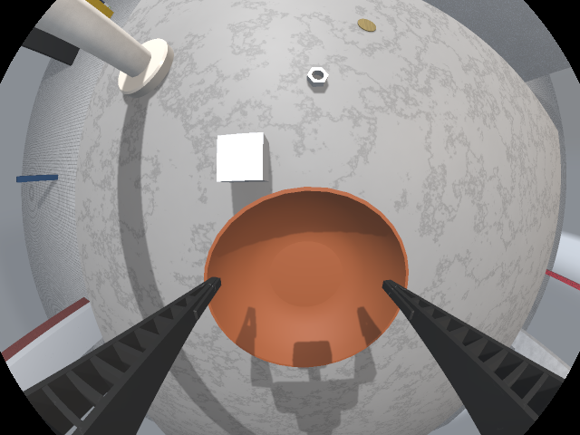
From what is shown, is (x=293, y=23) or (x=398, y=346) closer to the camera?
(x=293, y=23)

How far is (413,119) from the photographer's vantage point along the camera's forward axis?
6.99 inches

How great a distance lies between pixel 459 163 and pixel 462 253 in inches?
4.84

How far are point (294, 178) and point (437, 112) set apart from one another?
0.661 ft

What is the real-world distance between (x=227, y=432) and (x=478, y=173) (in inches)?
30.99

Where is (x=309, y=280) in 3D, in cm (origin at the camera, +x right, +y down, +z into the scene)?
(2.1, 6.7, 20.3)

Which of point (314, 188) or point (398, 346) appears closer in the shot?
point (314, 188)

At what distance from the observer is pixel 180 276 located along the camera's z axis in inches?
8.28

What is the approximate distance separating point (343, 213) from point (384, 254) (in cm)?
5.7

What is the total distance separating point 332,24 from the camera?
15.9cm

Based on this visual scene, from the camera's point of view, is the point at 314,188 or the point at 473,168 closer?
the point at 314,188

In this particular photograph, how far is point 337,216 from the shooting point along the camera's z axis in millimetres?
174

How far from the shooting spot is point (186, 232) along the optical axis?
0.661ft

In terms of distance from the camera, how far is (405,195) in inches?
7.53

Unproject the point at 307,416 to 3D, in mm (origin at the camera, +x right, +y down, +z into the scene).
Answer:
(36, 405, 259)

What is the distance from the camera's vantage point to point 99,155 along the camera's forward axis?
18.8 cm

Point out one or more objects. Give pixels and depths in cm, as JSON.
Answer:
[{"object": "coin", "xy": [366, 24], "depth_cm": 15.6}, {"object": "bowl", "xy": [305, 276], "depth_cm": 20.2}, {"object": "block", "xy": [243, 158], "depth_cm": 15.1}, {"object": "nut", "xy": [317, 72], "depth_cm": 16.9}]

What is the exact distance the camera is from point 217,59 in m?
0.17
